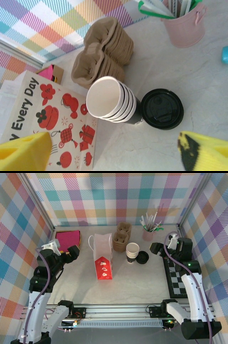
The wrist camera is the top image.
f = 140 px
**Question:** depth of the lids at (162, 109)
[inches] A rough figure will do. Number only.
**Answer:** 13

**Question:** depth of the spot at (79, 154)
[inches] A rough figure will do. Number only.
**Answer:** 15

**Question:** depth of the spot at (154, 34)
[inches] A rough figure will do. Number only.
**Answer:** 19

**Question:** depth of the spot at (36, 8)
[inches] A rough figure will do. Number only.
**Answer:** 22

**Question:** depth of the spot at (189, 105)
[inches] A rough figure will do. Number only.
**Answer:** 13

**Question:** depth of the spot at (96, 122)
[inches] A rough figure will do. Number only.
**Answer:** 19

